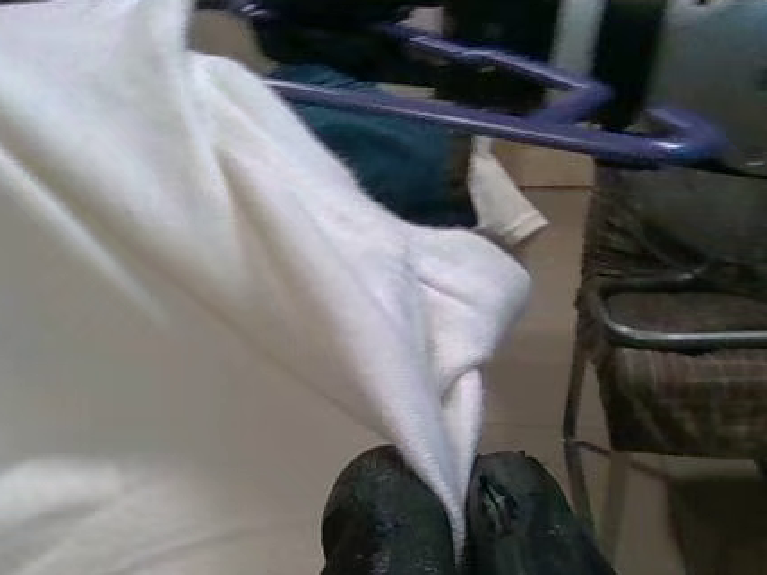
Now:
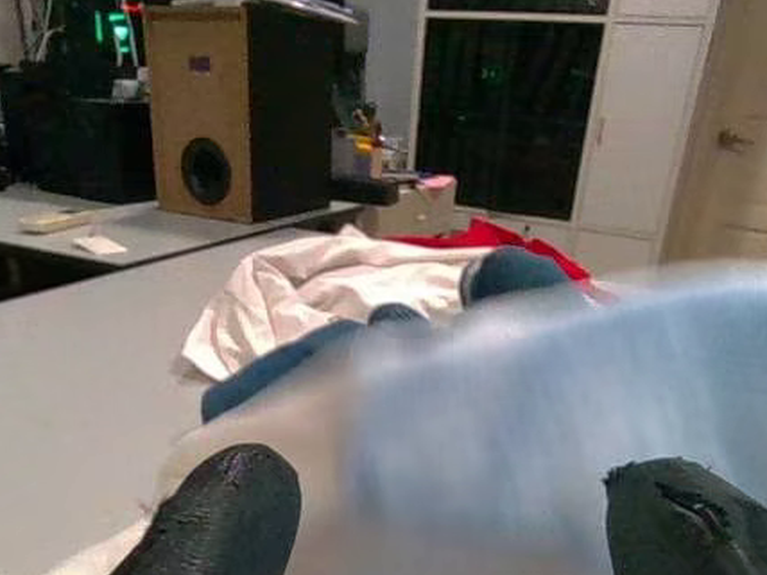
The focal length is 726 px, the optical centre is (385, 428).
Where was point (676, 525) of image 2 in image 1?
on the gripper
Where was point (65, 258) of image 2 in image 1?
out of view
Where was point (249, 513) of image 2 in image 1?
on the gripper
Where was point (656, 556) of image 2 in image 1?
on the gripper
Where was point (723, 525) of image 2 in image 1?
on the gripper
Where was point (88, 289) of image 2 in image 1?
out of view
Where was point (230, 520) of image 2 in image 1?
on the gripper
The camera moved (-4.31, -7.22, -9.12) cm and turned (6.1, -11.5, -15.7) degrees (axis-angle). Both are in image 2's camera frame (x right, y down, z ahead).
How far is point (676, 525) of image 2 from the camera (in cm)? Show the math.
In image 1: it moves with the camera, so can't triangulate
Estimated depth ~ 8.1 cm
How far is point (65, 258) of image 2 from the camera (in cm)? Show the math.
In image 1: out of view, so can't triangulate
Estimated depth ~ 100.1 cm
